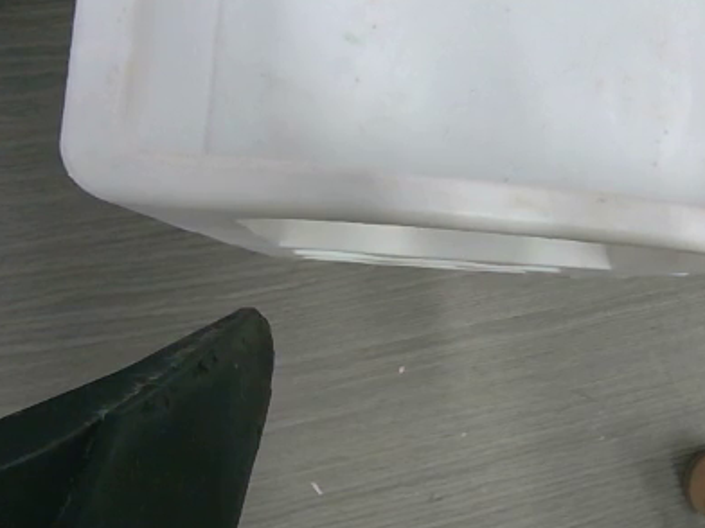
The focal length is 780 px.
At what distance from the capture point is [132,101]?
13.4 cm

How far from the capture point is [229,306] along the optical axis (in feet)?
1.301

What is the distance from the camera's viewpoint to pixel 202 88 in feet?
0.589

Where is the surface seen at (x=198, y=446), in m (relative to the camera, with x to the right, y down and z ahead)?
(-0.021, 0.026, 0.121)

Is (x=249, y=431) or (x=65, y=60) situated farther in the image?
(x=65, y=60)

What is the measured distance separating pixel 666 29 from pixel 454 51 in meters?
0.057

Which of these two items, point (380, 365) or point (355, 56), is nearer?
point (355, 56)

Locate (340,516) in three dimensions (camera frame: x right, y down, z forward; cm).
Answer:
(-0.4, 12.4, 39.4)

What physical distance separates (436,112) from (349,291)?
0.214m

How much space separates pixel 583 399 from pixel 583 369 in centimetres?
1.6

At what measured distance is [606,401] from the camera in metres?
0.394

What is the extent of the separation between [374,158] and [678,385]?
11.00 inches

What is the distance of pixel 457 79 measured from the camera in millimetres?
190

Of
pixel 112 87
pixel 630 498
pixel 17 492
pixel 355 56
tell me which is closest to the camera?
pixel 17 492

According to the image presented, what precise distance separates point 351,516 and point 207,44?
276mm

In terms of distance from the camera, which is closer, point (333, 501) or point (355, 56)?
point (355, 56)

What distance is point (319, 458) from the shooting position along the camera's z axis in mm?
395

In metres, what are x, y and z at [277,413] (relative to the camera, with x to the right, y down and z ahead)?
(-0.034, 0.073, 0.396)

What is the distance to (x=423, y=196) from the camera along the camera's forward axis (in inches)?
5.26

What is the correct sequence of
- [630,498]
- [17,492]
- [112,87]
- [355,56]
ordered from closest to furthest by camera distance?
1. [17,492]
2. [112,87]
3. [355,56]
4. [630,498]

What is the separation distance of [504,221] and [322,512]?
292mm

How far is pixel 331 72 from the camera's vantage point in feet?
0.622

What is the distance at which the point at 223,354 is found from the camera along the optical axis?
0.131 meters
